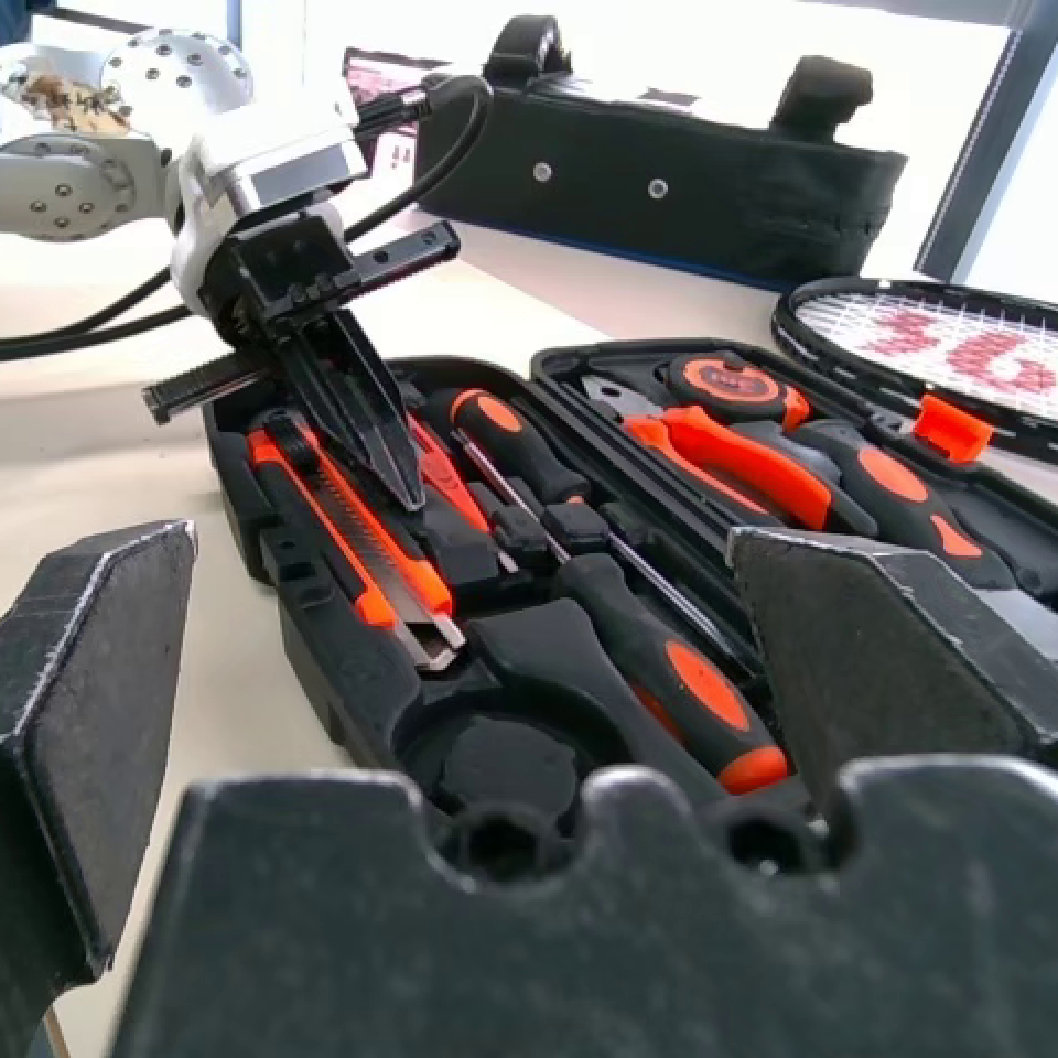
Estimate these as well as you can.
<question>How long is the screwdriver near (677, 684) please in centimeters?</question>
<answer>8.8</answer>
<question>Quick one: depth of the screwdriver near (677, 684) in centimeters?</question>
<answer>23.1</answer>
